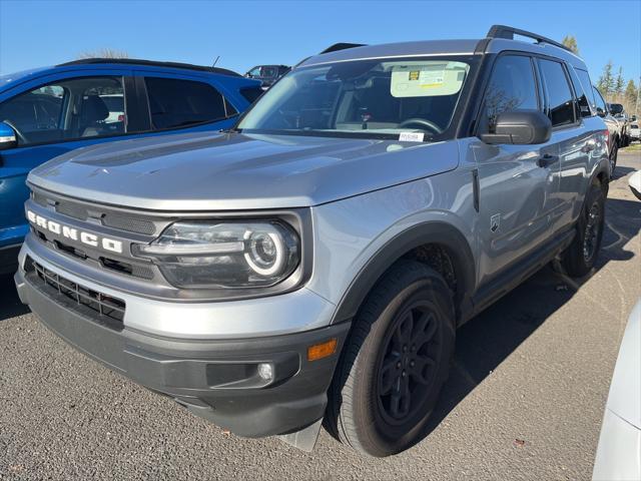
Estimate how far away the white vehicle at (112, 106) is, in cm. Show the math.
Edge pixels: (112, 94), (112, 123)
Physical size ~ 26.2 cm
Apparent size = 123 - 94 = 29 px
Focal length ~ 520 px
Depth = focal length * physical size / apparent size = 520 * 26.2 / 29 = 469.8 cm
